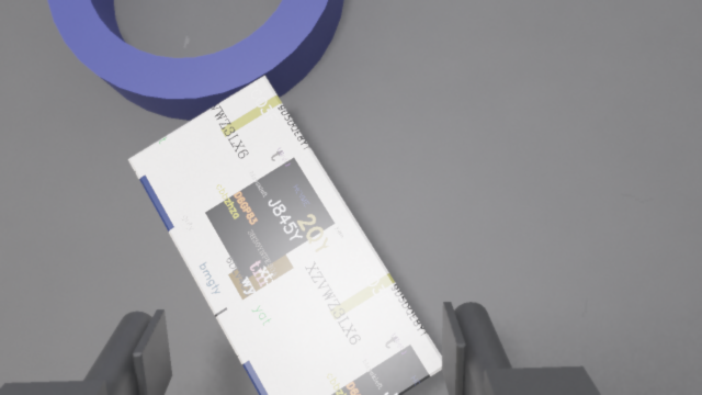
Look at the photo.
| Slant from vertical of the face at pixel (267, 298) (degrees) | 90 |
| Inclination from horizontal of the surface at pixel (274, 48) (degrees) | 0 |
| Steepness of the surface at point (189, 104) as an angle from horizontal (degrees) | 90 |
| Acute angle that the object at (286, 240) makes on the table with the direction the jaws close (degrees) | 60 |
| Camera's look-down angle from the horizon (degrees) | 78 |
